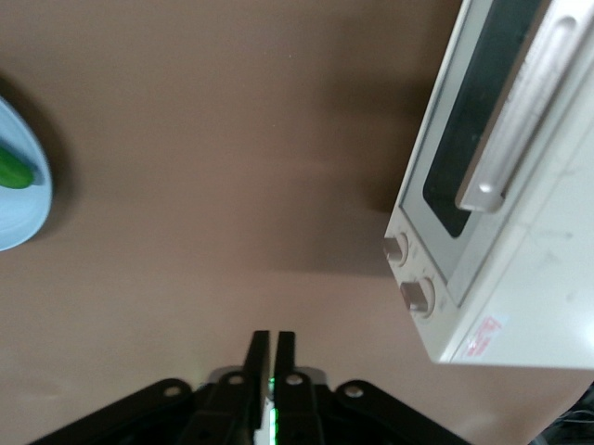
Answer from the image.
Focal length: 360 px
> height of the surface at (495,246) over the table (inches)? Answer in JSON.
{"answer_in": 8.0}
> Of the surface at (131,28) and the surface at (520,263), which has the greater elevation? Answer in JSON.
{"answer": "surface at (520,263)"}
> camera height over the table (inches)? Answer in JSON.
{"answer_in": 15.1}
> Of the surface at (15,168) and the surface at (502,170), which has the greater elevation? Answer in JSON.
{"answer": "surface at (502,170)"}
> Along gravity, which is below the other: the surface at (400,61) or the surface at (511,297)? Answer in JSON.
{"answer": "surface at (400,61)"}
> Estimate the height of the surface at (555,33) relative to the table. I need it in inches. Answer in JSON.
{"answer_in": 7.5}
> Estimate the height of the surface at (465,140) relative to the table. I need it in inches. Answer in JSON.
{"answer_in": 4.3}
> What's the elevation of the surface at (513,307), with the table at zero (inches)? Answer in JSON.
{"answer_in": 8.2}
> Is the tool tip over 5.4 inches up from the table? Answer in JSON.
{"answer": true}
